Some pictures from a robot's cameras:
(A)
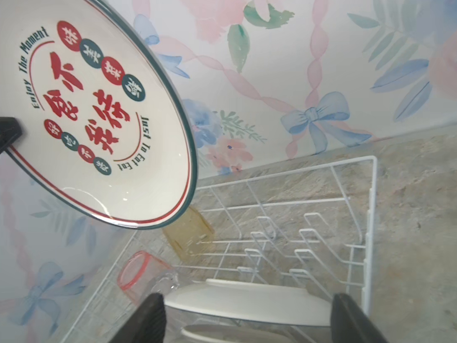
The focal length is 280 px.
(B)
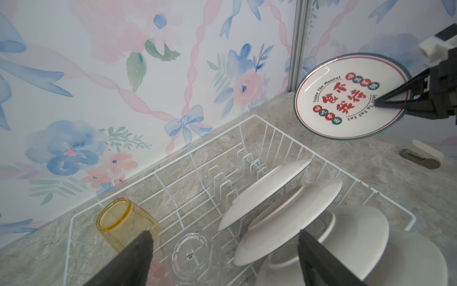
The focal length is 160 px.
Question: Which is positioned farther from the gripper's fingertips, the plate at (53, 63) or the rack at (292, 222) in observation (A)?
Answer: The rack.

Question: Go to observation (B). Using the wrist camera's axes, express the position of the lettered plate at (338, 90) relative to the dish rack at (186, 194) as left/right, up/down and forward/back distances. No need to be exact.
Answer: Right: 0.36 m, then up: 0.24 m, then back: 0.07 m.

